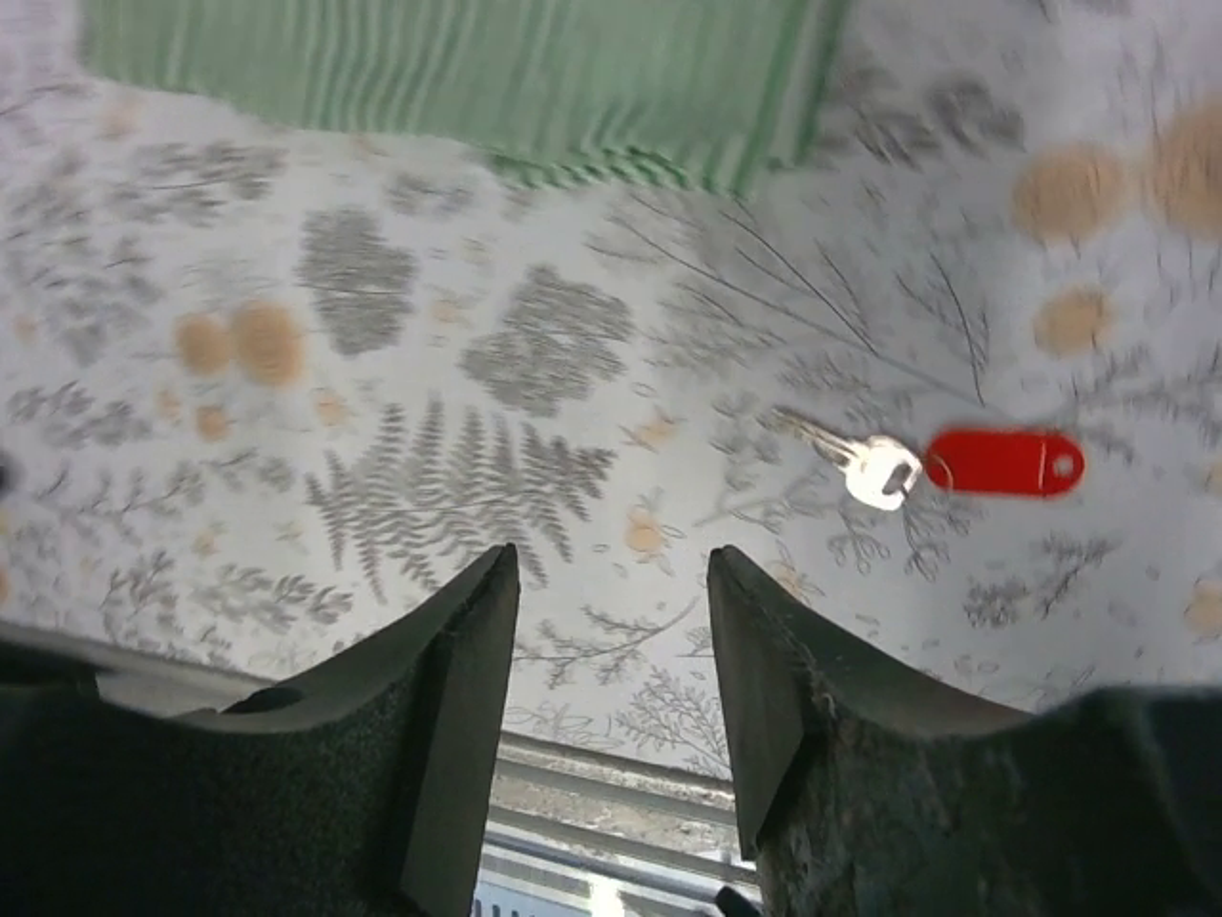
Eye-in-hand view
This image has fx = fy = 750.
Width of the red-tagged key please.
It's about 2.1cm across.

